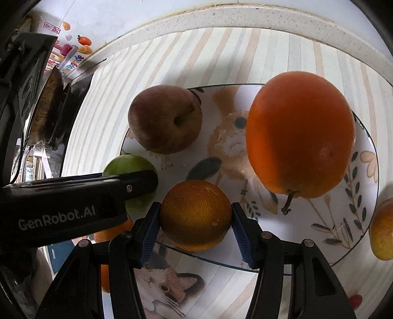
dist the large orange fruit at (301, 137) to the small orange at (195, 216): 7 centimetres.
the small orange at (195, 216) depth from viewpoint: 9 centimetres.
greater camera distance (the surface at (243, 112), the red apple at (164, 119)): The surface at (243, 112).
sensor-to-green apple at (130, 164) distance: 13 centimetres.
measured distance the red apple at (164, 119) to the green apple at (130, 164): 6 centimetres.
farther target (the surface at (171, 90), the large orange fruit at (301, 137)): The surface at (171, 90).
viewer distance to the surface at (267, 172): 7 centimetres.
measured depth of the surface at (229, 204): 10 centimetres.
